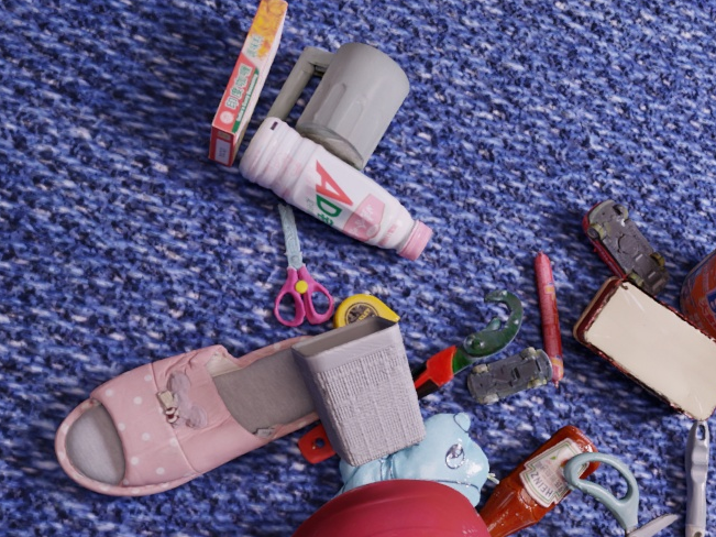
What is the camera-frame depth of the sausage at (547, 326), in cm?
109.2
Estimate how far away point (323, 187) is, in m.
0.985
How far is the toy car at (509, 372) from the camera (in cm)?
105.4
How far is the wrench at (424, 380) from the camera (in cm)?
101.7
